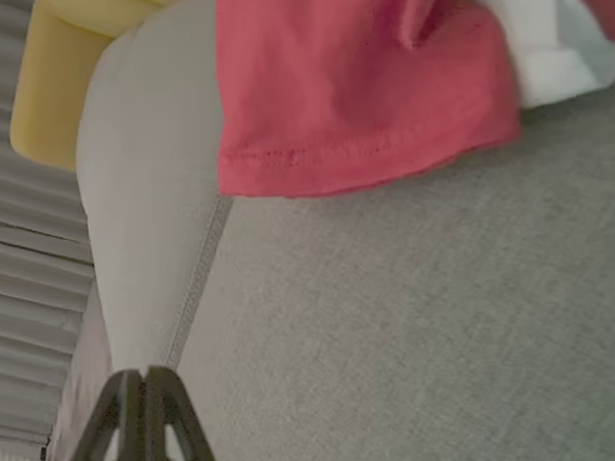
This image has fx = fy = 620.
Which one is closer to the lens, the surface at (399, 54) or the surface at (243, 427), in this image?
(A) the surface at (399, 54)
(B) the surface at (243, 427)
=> A
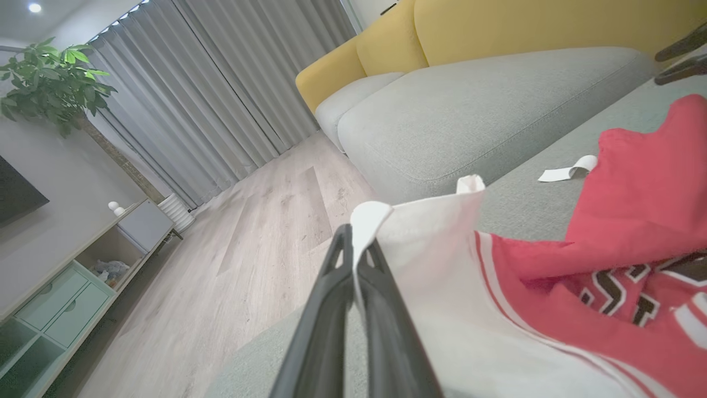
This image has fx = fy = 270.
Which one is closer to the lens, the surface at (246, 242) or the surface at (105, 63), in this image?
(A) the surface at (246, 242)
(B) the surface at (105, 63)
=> A
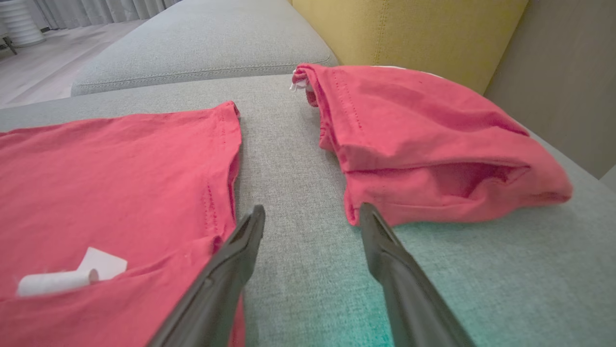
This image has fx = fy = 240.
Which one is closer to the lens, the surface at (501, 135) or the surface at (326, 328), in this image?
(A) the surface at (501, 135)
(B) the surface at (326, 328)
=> B
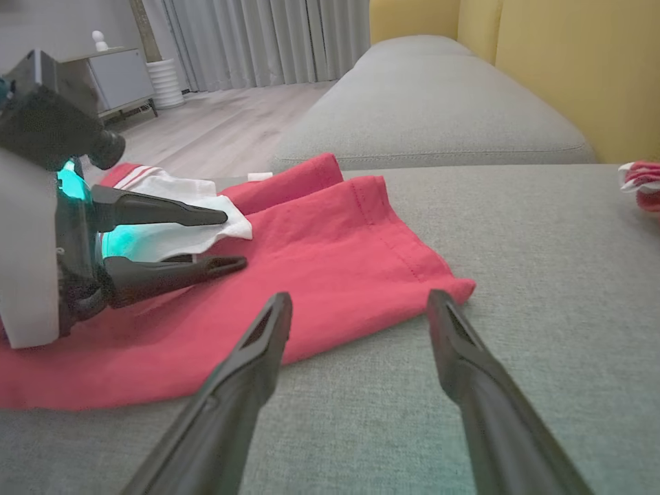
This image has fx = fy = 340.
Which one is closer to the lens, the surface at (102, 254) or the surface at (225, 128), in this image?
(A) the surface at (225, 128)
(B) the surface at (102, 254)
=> B
